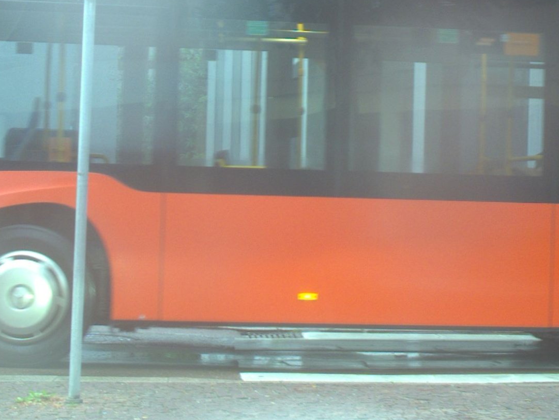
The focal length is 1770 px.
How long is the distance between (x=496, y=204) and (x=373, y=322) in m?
1.14

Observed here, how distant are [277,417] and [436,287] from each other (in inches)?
107

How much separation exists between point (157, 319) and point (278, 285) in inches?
32.8

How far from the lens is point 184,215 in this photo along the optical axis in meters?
11.6

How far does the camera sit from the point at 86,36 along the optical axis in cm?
1300

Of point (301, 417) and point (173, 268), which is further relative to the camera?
point (173, 268)

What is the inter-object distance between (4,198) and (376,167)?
2.48m

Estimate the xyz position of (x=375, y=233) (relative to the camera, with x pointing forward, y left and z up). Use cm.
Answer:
(1183, -64, -15)

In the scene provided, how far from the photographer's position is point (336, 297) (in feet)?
37.7

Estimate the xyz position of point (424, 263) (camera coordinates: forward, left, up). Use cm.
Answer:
(1187, -97, -35)

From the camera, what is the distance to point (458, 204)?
11.9m

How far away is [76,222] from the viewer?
11.9 meters

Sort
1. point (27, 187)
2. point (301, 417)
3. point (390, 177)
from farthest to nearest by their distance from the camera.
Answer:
point (390, 177), point (27, 187), point (301, 417)

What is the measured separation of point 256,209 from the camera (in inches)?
460

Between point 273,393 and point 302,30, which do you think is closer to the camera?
point 273,393

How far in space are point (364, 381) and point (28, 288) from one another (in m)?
2.26

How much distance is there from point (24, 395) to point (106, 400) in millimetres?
534

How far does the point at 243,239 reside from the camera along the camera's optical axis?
38.3 feet

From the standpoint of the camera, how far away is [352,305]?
38.6ft

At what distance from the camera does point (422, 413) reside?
9.61 m

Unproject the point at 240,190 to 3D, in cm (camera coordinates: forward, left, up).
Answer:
(955, 21, 10)

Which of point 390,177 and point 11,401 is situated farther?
point 390,177

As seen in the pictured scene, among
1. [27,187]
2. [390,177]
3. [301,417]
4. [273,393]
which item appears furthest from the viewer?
[390,177]
